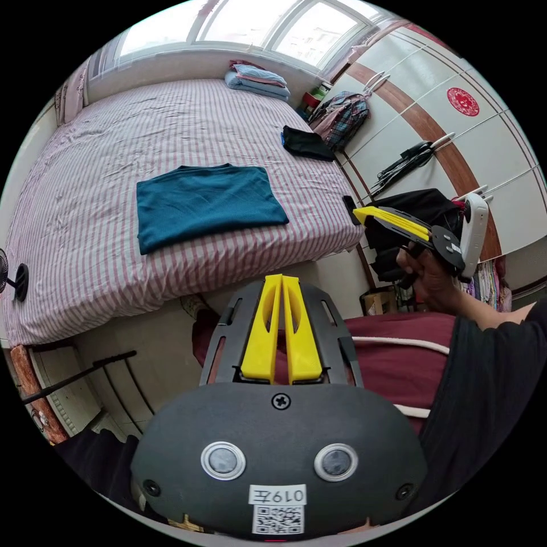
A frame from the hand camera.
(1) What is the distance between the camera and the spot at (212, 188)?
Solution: ~0.572 metres
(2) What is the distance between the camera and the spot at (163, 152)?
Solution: ~0.518 metres
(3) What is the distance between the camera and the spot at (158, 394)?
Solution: ~0.768 metres
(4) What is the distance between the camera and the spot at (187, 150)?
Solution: ~0.569 metres
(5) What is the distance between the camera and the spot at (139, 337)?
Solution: ~0.808 metres
